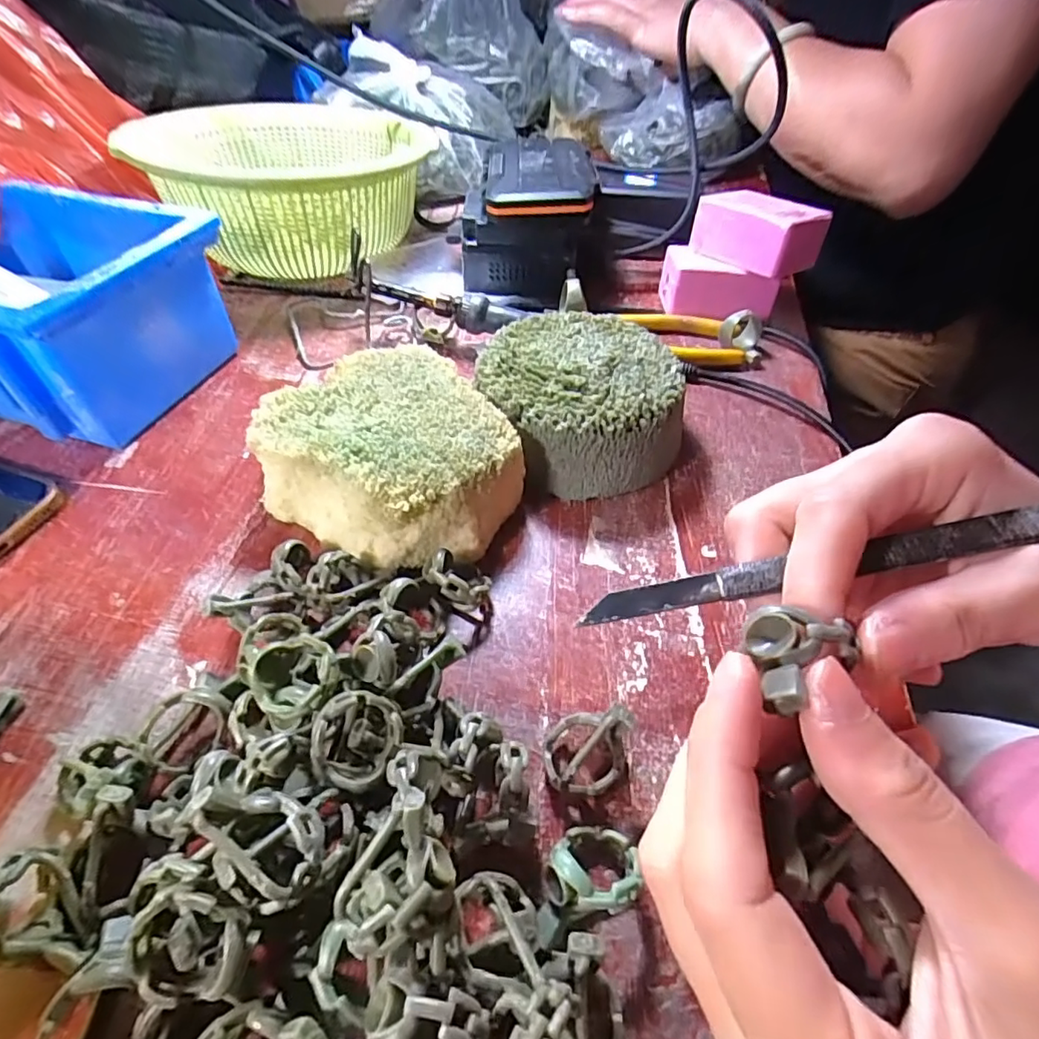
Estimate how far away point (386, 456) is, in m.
0.237
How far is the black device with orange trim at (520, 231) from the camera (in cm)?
39.6
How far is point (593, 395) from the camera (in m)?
0.262
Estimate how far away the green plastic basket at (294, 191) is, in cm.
40.8
